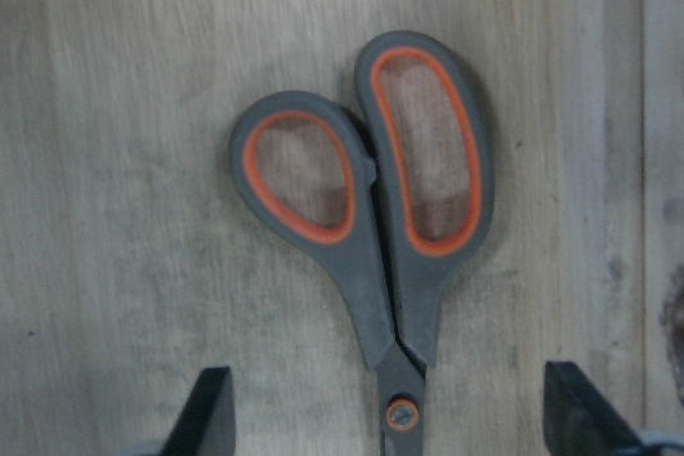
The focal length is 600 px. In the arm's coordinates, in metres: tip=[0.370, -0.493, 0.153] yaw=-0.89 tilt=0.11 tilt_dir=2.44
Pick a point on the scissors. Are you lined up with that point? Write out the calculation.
Scissors: pixel (384, 282)
Spot straight below the gripper: (389, 339)
Gap right in the image: about -0.001 m
Gap up in the image: about 0.018 m
Image right, in the arm's axes = (cos(yaw), sin(yaw)) = (cos(-0.89), sin(-0.89)) = (0.629, -0.777)
Image up, in the arm's axes = (-sin(yaw), cos(yaw)) = (0.777, 0.629)
Move = gap right * image right + gap up * image up = -0.001 * (0.629, -0.777) + 0.018 * (0.777, 0.629) = (0.013, 0.012) m
New position = tip + move = (0.370, -0.493) + (0.013, 0.012) = (0.383, -0.481) m
Distance to move = sqrt(0.013^2 + 0.012^2) = 0.018 m
Lined up (within 0.02 m)? 0.018 < 0.02, so yes
